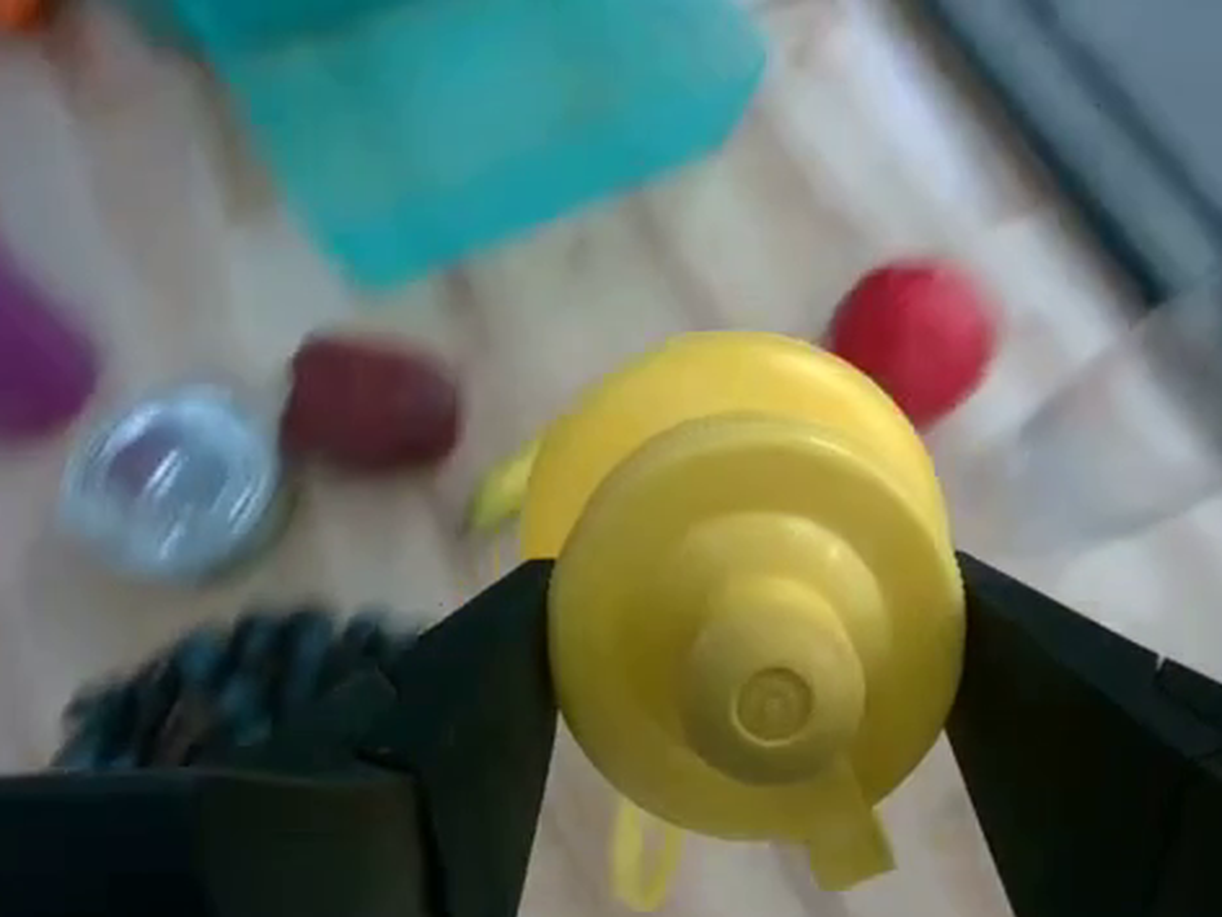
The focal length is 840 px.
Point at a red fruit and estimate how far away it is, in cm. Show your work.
Position in the image: (912, 327)
Endpoints: (863, 281), (977, 385)
Span in pixels = √((977 − 863)² + (385 − 281)²) = 154 px
Physical span ≈ 7.2 cm
Depth = focal length × physical span ÷ span in pixels = 840 × 7.2 ÷ 154 = 39.3 cm
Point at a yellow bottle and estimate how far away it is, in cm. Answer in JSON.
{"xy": [733, 516], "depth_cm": 9.0}
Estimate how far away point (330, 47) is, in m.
0.483
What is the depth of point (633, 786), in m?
0.094
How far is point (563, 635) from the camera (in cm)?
9.2
